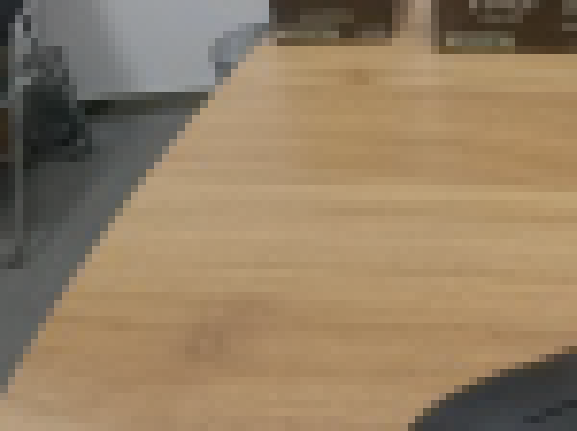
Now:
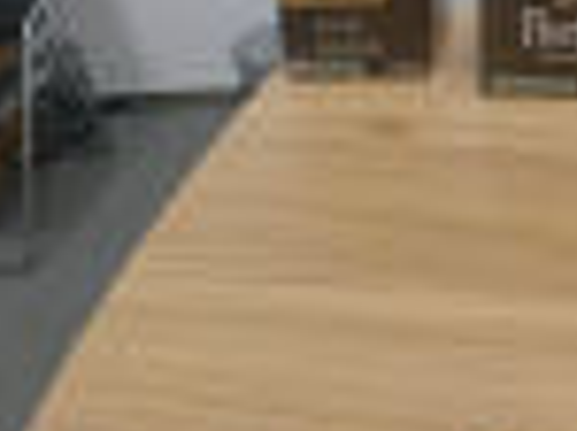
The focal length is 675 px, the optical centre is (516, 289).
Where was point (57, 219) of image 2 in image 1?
[44, 217]
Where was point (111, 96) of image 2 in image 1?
[95, 98]
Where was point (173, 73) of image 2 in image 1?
[153, 76]
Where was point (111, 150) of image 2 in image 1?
[95, 150]
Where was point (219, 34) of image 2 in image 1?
[197, 38]
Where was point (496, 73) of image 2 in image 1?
[447, 32]
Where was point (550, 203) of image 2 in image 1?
[488, 124]
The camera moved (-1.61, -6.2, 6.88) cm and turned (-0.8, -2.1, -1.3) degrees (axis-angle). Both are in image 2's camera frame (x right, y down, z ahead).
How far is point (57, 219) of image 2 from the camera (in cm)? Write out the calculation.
Match in image 1: (44, 217)
Lens distortion: too large to triangulate
Depth by eye ≈ 148.2 cm
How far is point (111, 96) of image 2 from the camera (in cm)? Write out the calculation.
Match in image 1: (95, 98)
Lens distortion: too large to triangulate
Depth by eye ≈ 180.3 cm
